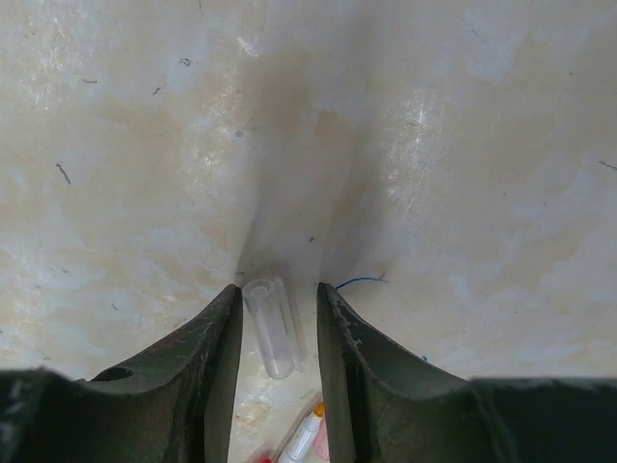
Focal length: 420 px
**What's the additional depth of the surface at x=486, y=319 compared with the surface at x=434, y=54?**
42 millimeters

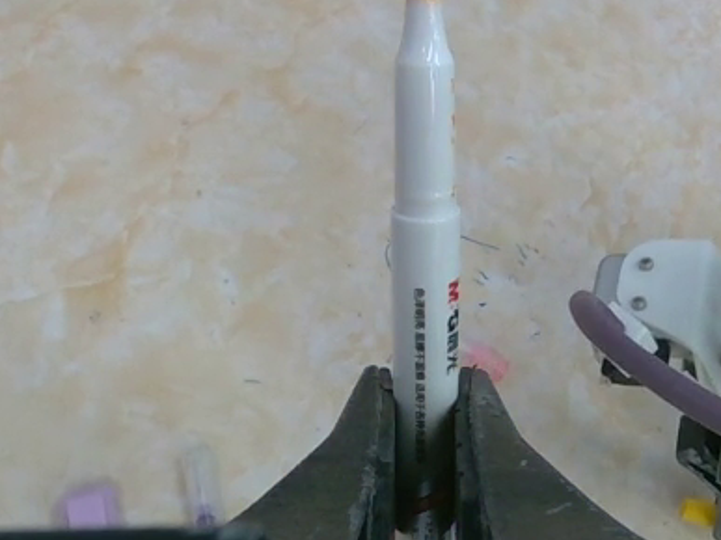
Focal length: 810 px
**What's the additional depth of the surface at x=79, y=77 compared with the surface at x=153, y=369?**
69 millimeters

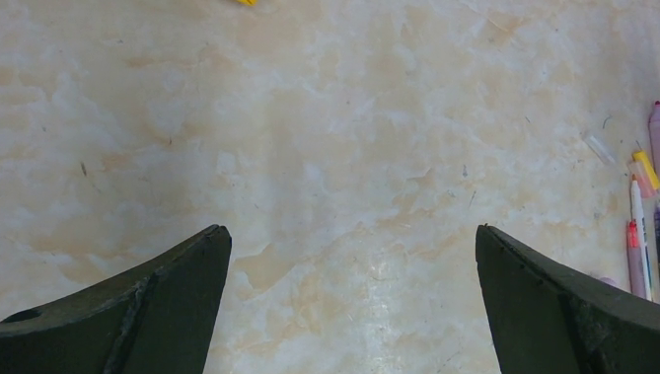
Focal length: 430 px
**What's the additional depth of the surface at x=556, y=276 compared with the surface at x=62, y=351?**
29 millimeters

